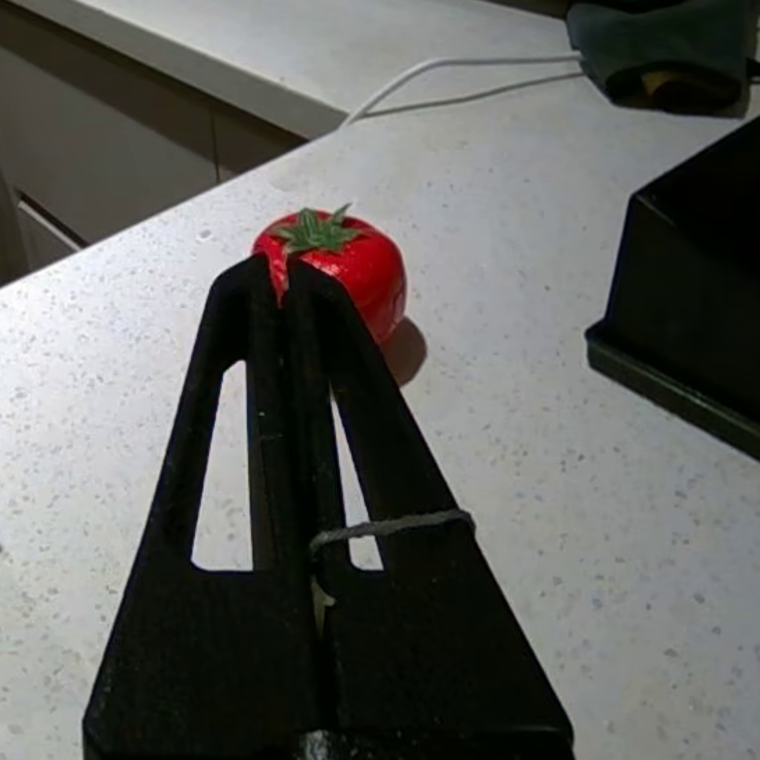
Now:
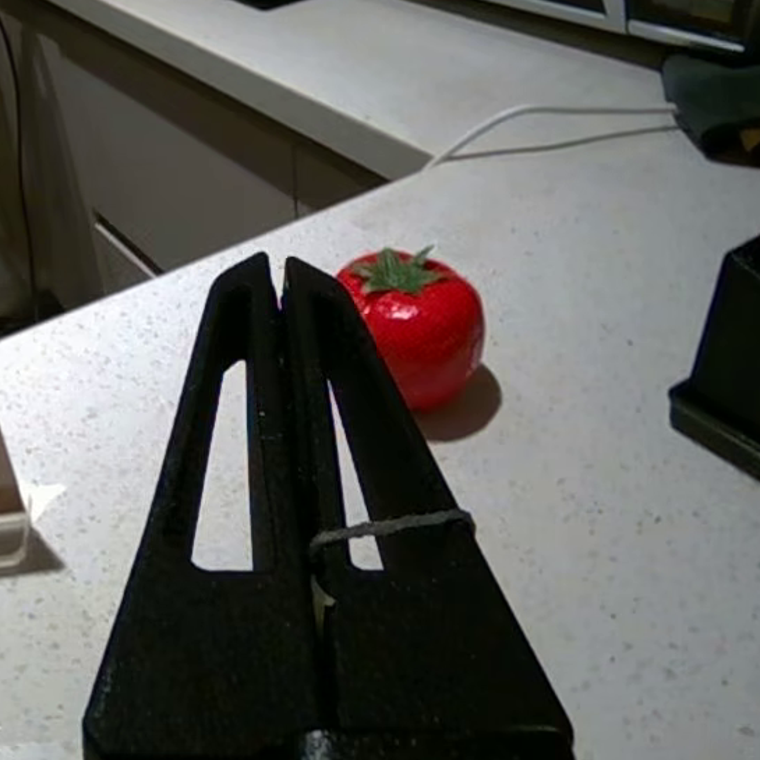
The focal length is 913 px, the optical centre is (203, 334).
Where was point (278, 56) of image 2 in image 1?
[190, 21]
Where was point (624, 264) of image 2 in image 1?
[537, 211]
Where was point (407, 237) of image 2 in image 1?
[326, 196]
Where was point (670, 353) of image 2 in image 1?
[584, 295]
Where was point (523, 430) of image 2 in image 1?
[449, 379]
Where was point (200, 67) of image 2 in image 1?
[111, 36]
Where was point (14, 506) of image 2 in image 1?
out of view
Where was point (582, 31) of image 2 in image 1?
out of view
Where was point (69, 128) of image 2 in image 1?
out of view
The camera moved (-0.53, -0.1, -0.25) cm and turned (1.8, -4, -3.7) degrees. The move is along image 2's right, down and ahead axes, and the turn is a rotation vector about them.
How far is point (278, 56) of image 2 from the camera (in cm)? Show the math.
In image 1: (190, 21)
Lens distortion: small
Corrected for the turn = (190, 21) rotated by (-1.8, 4, 3.7) degrees = (273, 54)
Parallax in x = 273 - 278 = -5 px, too small to triangulate
Depth by eye ≈ 83.7 cm
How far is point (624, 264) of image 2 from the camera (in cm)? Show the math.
In image 1: (537, 211)
Lens distortion: small
Corrected for the turn = (537, 211) rotated by (-1.8, 4, 3.7) degrees = (617, 261)
Parallax in x = 617 - 624 = -7 px, too small to triangulate
Depth by eye ≈ 51.5 cm
